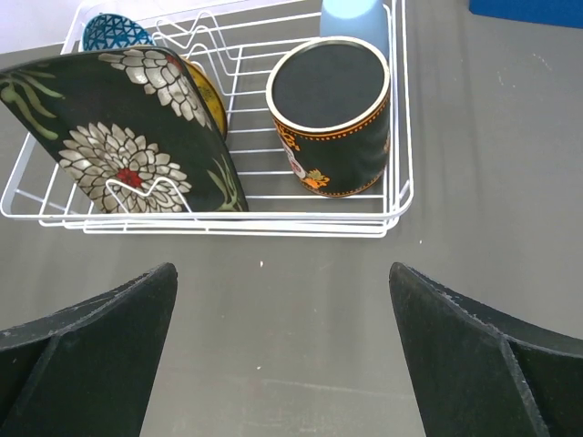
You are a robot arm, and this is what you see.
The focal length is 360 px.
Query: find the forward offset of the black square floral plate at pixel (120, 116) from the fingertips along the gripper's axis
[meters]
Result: 0.205
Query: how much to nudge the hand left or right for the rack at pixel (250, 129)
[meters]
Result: left 0.048
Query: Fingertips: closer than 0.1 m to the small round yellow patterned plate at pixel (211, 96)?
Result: nope
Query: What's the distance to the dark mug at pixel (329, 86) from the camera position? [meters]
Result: 0.290
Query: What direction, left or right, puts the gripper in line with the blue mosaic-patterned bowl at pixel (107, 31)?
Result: left
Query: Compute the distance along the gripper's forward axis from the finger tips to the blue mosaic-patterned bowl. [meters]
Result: 0.370
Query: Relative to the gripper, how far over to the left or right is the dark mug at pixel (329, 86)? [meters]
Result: right 0.035
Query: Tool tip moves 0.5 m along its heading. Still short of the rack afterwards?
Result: nope
